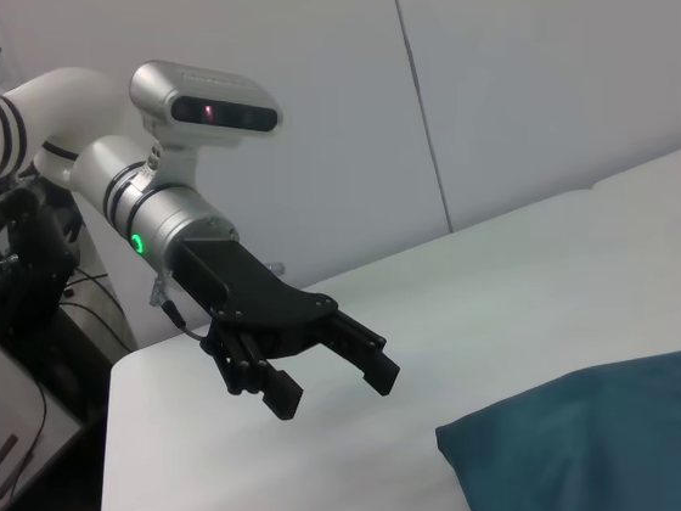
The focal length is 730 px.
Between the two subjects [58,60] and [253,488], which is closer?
[253,488]

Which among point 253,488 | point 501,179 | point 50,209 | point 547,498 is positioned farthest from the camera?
point 50,209

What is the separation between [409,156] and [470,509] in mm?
499

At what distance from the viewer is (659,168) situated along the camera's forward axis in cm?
90.6

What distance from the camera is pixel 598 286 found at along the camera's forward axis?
2.178 ft

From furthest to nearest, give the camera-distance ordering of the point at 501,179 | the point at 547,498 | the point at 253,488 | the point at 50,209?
the point at 50,209 → the point at 501,179 → the point at 253,488 → the point at 547,498

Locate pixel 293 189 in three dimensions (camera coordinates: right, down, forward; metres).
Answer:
(-0.053, -0.076, 0.841)

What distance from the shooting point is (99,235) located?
32.10 inches

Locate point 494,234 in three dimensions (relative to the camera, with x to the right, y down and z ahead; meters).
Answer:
(0.180, -0.025, 0.854)

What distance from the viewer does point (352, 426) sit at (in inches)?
22.36

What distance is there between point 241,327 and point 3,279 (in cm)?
145.1

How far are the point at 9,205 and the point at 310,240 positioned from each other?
3.292 ft

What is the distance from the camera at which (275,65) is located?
2.587 ft

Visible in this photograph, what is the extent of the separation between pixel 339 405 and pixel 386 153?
0.35 metres

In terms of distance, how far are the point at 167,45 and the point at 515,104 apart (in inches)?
15.71

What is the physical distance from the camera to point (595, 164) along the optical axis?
0.93 m

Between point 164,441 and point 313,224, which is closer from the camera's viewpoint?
point 164,441

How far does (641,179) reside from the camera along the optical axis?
88.6cm

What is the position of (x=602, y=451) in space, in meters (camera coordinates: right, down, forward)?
(0.161, 0.121, 0.451)

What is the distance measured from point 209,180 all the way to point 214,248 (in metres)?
0.36

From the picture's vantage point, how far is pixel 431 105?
33.27 inches

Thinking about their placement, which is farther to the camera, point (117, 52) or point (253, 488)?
point (117, 52)

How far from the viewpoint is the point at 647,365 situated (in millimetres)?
521
